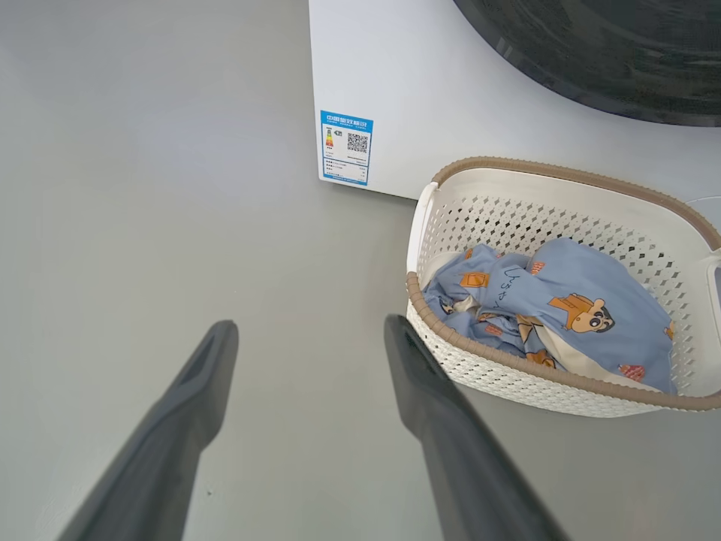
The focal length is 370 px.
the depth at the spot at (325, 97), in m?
0.399m from the camera.

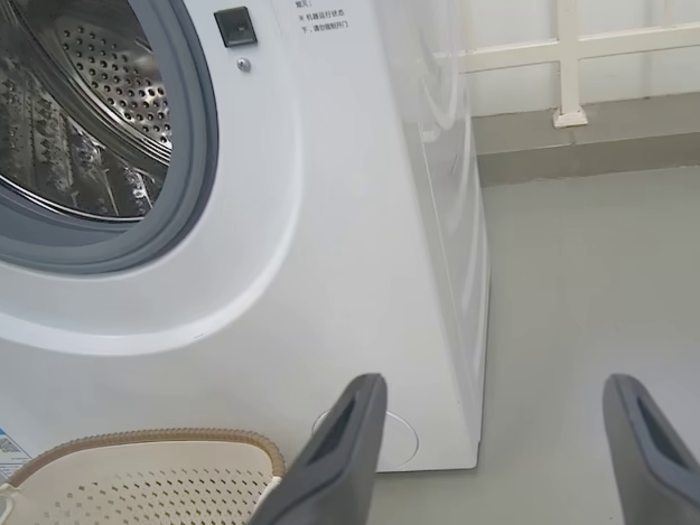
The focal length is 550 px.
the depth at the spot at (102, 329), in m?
0.548m from the camera.

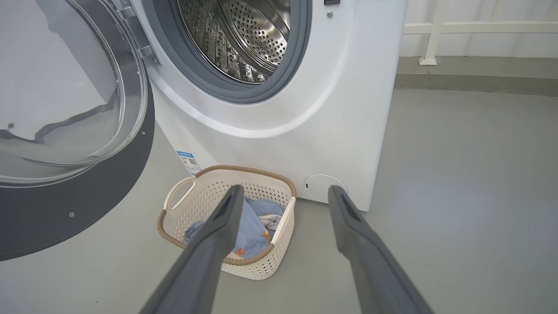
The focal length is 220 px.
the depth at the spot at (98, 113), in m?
0.386m from the camera.

